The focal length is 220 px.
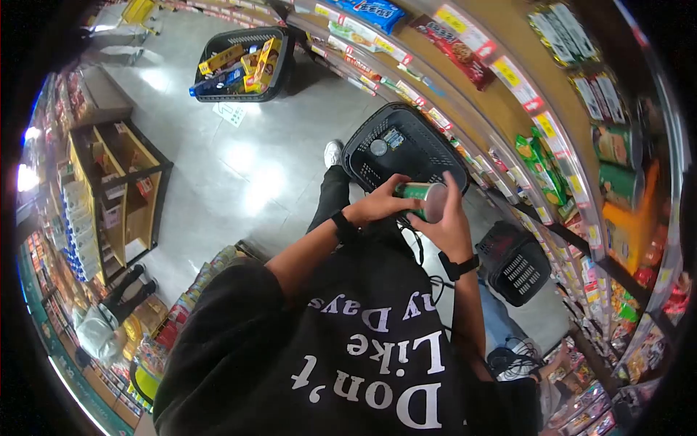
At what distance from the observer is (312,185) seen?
135.5 cm

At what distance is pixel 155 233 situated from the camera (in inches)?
59.41

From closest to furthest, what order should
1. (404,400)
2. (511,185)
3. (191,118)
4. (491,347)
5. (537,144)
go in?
(404,400) → (537,144) → (511,185) → (491,347) → (191,118)

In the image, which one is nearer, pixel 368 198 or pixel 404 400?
pixel 404 400

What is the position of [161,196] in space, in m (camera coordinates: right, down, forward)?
(-1.730, -0.230, 1.400)

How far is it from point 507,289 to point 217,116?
2.41m

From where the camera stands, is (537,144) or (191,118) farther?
(191,118)

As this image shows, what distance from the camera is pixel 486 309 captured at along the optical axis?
114.0 cm

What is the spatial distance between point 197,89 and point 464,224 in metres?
1.24

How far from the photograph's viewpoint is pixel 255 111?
1.19 m

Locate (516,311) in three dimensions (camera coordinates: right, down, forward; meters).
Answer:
(1.771, 0.990, 1.872)

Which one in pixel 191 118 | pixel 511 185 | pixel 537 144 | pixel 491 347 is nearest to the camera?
pixel 537 144

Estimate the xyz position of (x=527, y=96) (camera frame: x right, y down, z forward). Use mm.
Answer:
(251, -186, 217)

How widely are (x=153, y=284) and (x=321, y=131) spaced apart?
266.6 cm

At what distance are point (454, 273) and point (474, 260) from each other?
4.9 centimetres

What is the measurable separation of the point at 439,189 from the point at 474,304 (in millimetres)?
245

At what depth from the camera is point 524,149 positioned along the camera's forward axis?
0.42m

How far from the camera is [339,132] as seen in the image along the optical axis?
4.163ft

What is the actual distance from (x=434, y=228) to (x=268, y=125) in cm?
124.2

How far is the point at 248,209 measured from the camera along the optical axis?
1.46 metres

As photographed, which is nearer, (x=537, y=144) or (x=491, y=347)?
(x=537, y=144)

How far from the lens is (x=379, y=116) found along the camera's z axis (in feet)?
2.74

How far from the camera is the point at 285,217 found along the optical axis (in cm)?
142.2
